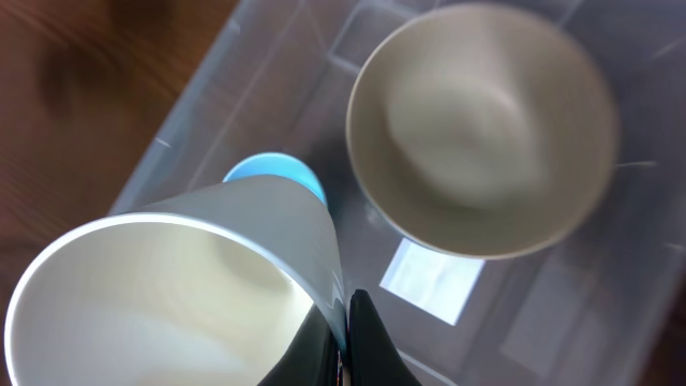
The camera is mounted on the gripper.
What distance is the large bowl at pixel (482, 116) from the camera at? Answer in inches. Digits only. 11.2
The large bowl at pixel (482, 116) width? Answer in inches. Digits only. 6.6
